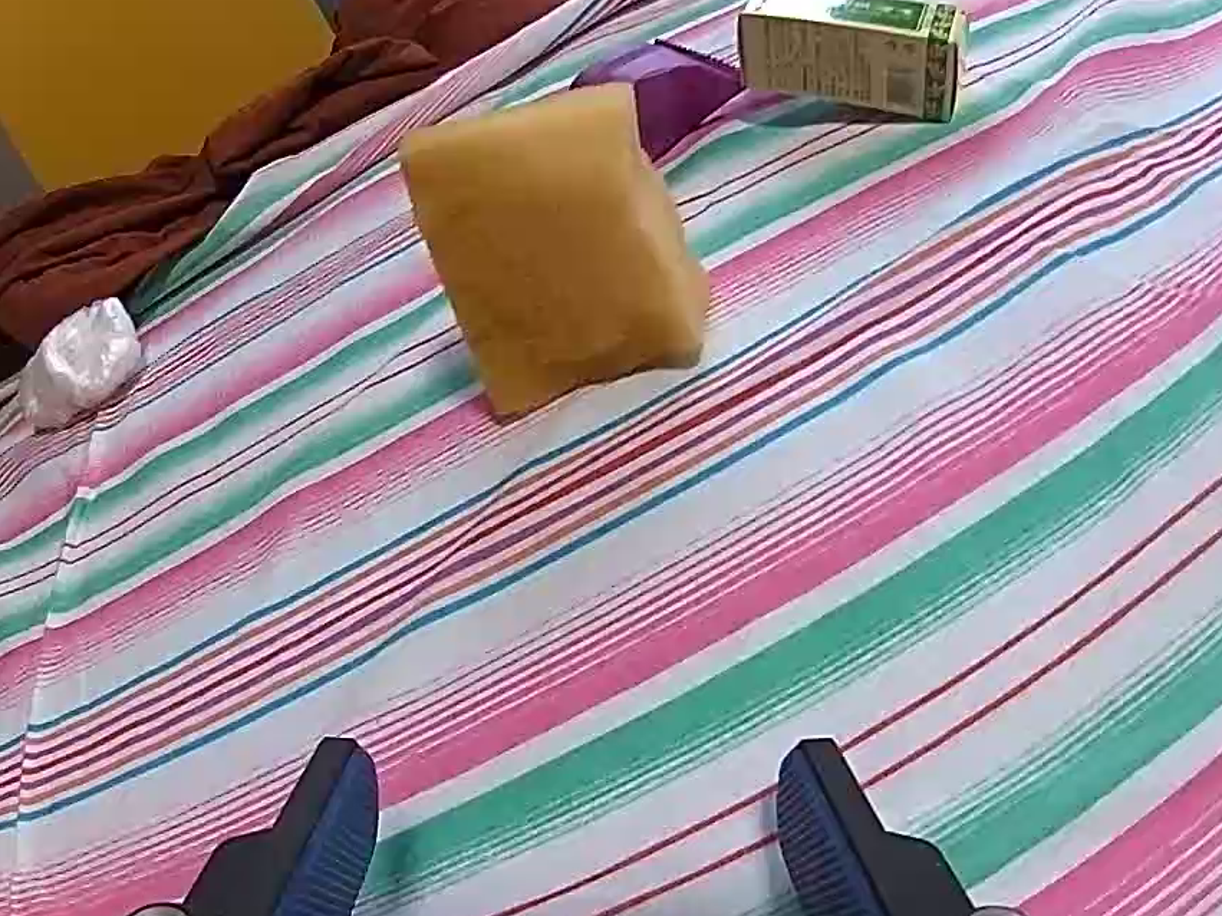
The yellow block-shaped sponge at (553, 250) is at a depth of 19.4 centimetres.
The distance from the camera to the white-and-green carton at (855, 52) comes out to 23.5 centimetres.
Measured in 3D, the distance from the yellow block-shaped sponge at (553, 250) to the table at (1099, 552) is 13.2 centimetres.
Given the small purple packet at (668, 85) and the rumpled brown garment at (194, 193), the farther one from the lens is the rumpled brown garment.
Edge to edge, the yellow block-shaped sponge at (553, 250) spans 5.9 centimetres.
